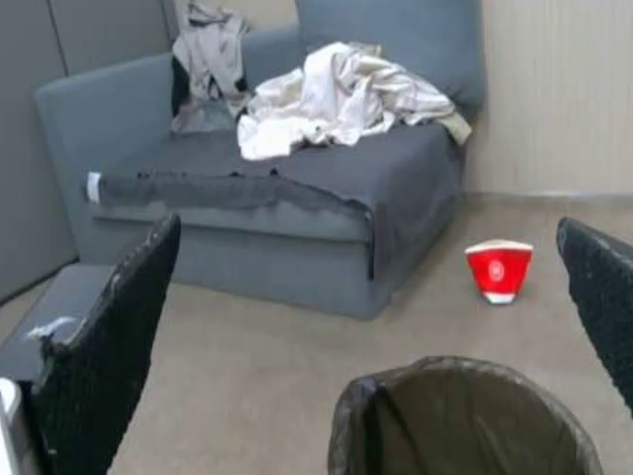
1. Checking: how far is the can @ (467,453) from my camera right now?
It's about 0.55 m away.
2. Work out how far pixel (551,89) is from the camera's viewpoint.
Maybe 1.47 m.
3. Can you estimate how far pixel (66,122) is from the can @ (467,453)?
1.66 m
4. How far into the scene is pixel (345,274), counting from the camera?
About 1.13 m.
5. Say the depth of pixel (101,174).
Depth: 1.62 m.
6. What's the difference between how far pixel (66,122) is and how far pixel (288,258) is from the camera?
About 0.45 m further away.
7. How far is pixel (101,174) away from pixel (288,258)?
Roughly 0.82 m.
